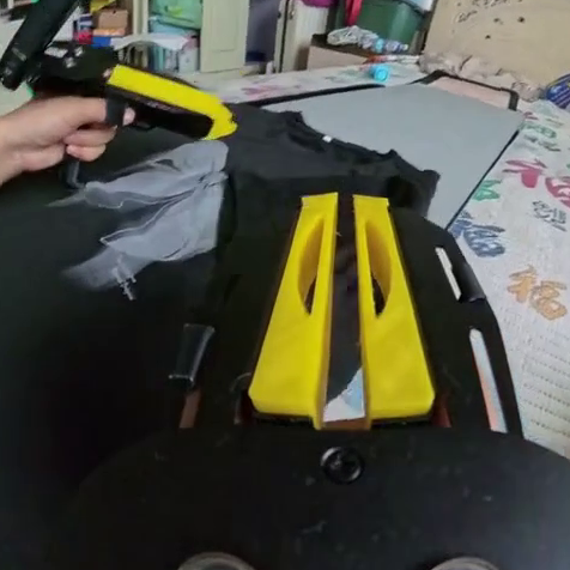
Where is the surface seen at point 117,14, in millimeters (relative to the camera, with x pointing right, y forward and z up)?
(-1374, 1849, 1872)

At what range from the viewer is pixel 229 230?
352mm

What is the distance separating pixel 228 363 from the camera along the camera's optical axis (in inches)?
2.91

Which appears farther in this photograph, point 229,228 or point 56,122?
point 229,228

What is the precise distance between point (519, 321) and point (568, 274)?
135 millimetres

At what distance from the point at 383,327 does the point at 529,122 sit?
131.7cm

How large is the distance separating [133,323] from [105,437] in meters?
0.10

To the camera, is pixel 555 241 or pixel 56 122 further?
pixel 555 241

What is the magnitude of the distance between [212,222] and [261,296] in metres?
0.30

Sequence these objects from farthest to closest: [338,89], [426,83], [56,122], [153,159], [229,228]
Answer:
[426,83], [338,89], [153,159], [229,228], [56,122]

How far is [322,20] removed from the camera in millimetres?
1996

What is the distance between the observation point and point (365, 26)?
174.4 centimetres

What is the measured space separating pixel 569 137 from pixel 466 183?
2.758 ft

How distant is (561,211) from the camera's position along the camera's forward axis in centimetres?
43.8

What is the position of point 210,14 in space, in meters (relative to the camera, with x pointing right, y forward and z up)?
(-0.727, 2.170, 2.134)

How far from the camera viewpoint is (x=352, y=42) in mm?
1743

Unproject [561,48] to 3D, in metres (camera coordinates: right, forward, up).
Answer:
(1.629, 1.202, 1.341)

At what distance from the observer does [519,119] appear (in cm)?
90.5

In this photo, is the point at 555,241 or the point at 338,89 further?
the point at 338,89

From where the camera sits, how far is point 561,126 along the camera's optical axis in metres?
0.92

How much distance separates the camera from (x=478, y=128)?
736 millimetres

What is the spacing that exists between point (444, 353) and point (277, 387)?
0.04 m

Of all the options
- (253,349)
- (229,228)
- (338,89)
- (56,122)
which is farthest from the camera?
(338,89)
